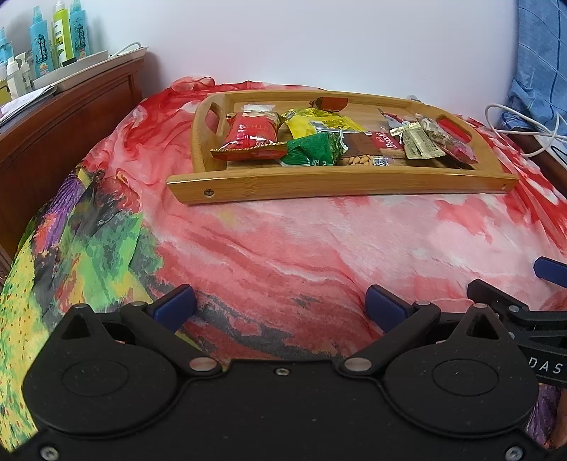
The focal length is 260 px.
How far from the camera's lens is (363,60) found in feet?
1.66

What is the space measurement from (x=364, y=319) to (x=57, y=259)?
237 millimetres

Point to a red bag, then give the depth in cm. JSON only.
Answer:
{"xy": [251, 133], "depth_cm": 21.6}

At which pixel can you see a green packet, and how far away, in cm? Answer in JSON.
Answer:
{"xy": [313, 151], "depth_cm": 21.3}

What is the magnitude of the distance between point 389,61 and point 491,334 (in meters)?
0.63

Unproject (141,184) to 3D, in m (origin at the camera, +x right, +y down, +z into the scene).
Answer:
(-0.130, -0.037, 0.219)

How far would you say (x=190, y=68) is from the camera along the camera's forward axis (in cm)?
53.0

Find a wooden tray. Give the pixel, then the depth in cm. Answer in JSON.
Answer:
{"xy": [341, 184], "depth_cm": 20.5}

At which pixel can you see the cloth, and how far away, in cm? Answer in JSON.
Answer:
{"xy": [283, 249], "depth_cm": 17.5}

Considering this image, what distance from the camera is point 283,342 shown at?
0.431 feet

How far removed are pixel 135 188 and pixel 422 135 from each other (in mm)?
298

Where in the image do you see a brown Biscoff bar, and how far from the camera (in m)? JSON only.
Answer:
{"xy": [376, 143], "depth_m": 0.264}

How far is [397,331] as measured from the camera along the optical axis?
7.4cm

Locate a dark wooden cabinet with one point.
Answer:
(64, 121)

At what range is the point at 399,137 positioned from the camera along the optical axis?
27.5 cm

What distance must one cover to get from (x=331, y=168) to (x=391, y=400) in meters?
0.17

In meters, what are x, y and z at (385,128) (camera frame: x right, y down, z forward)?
(0.136, -0.126, 0.314)

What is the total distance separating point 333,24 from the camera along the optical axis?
452 mm

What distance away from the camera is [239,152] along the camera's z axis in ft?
0.70

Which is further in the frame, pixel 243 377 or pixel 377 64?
pixel 377 64

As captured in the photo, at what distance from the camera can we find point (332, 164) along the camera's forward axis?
216 mm

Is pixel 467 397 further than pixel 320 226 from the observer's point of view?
No

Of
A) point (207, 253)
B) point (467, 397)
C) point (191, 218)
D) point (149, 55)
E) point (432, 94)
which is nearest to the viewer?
point (467, 397)
